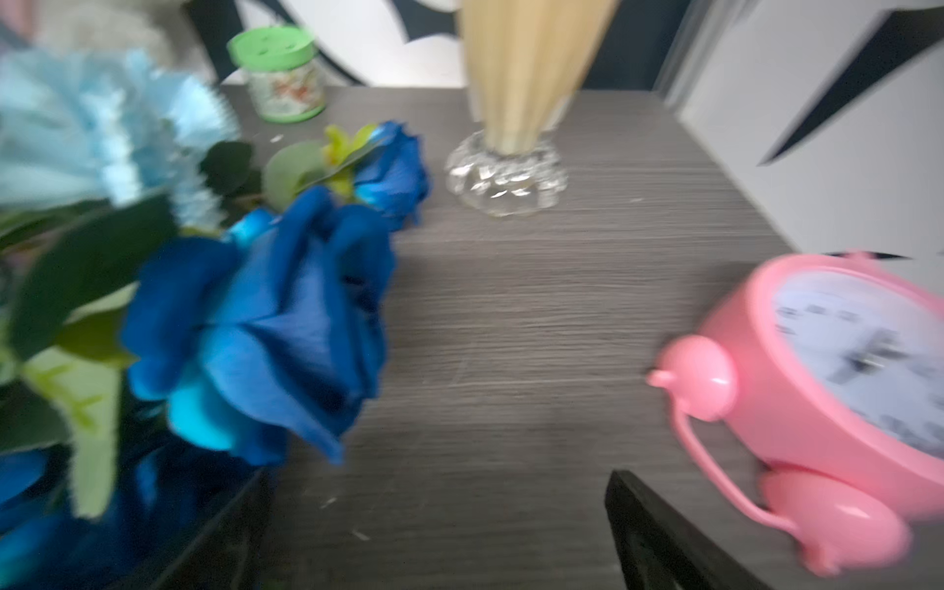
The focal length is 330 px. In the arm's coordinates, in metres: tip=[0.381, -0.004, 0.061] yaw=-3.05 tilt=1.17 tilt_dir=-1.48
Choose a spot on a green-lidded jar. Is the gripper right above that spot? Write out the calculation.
Green-lidded jar: at (278, 76)
Going straight down, the gripper lands at: (455, 517)
Offset right in the image ~ -0.153 m
Offset up in the image ~ 0.293 m
Image right, in the arm's axes = (cos(yaw), sin(yaw)) = (cos(-3.05), sin(-3.05)) = (-0.996, -0.091)
Image up, in the arm's axes = (-sin(yaw), cos(yaw)) = (0.091, -0.996)
Move = offset right * image right + offset up * image up = -0.153 * (-0.996, -0.091) + 0.293 * (0.091, -0.996) = (0.179, -0.278) m
Goal = tip + move = (0.381, -0.004) + (0.179, -0.278) = (0.560, -0.282) m
Length of the move = sqrt(0.179**2 + (-0.278)**2) = 0.331 m
Lined up (within 0.02 m)? 0.331 >= 0.02, so no
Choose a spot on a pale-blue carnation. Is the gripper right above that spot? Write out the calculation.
Pale-blue carnation: at (102, 128)
Going straight down, the gripper lands at: (455, 517)
Offset right in the image ~ -0.110 m
Offset up in the image ~ 0.078 m
Image right, in the arm's axes = (cos(yaw), sin(yaw)) = (cos(-3.05), sin(-3.05)) = (-0.996, -0.091)
Image up, in the arm's axes = (-sin(yaw), cos(yaw)) = (0.091, -0.996)
Move = offset right * image right + offset up * image up = -0.110 * (-0.996, -0.091) + 0.078 * (0.091, -0.996) = (0.117, -0.068) m
Goal = tip + move = (0.381, -0.004) + (0.117, -0.068) = (0.498, -0.072) m
Length of the move = sqrt(0.117**2 + (-0.068)**2) = 0.135 m
Lined up (within 0.02 m)? 0.135 >= 0.02, so no
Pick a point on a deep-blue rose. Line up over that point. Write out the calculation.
Deep-blue rose: at (285, 316)
Going straight down, the gripper lands at: (455, 517)
Offset right in the image ~ -0.041 m
Offset up in the image ~ 0.025 m
Image right, in the arm's axes = (cos(yaw), sin(yaw)) = (cos(-3.05), sin(-3.05)) = (-0.996, -0.091)
Image up, in the arm's axes = (-sin(yaw), cos(yaw)) = (0.091, -0.996)
Move = offset right * image right + offset up * image up = -0.041 * (-0.996, -0.091) + 0.025 * (0.091, -0.996) = (0.043, -0.021) m
Goal = tip + move = (0.381, -0.004) + (0.043, -0.021) = (0.424, -0.025) m
Length of the move = sqrt(0.043**2 + (-0.021)**2) = 0.048 m
Lined up before the move (within 0.02 m)? 0.048 >= 0.02, so no
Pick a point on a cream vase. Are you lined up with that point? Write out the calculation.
Cream vase: at (522, 76)
Going straight down, the gripper lands at: (455, 517)
Offset right in the image ~ 0.035 m
Offset up in the image ~ 0.177 m
Image right, in the arm's axes = (cos(yaw), sin(yaw)) = (cos(-3.05), sin(-3.05)) = (-0.996, -0.091)
Image up, in the arm's axes = (-sin(yaw), cos(yaw)) = (0.091, -0.996)
Move = offset right * image right + offset up * image up = 0.035 * (-0.996, -0.091) + 0.177 * (0.091, -0.996) = (-0.019, -0.179) m
Goal = tip + move = (0.381, -0.004) + (-0.019, -0.179) = (0.362, -0.183) m
Length of the move = sqrt((-0.019)**2 + (-0.179)**2) = 0.180 m
Lined up (within 0.02 m)? 0.180 >= 0.02, so no
